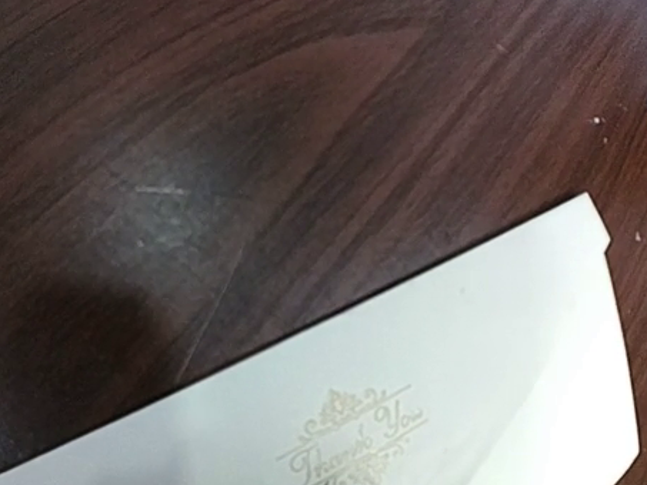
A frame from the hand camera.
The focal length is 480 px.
Between point (63, 461) and point (364, 435), the one that comes first in depth is point (63, 461).
Out of point (402, 12) and point (16, 92), the one further from the camera is point (402, 12).
Measured from the camera, point (329, 444) is 102 millimeters away.
The distance separating point (213, 307) and point (63, 461) is roughly 46 millimeters.
